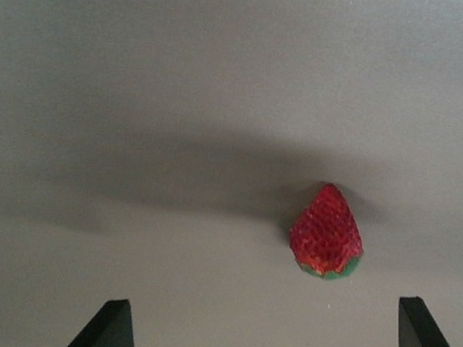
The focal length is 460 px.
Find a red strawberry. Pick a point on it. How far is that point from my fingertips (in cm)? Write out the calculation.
Where the fingertips would meet: at (266, 306), depth ≈ 16.4 cm
Red strawberry: at (325, 239), depth ≈ 18.7 cm
Forward = object depth - fingertip depth = 18.7 - 16.4 = 2.3 cm
Right of the fingertips ≈ 2.3 cm
Down from the fingertips ≈ -1.9 cm
Distance = sqrt(forward^2 + right^2 + down^2) = sqrt(2.3^2 + 2.3^2 + (-1.9)^2) = 3.8 cm
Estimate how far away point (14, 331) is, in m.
0.242
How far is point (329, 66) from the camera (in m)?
0.177
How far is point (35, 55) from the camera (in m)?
0.174
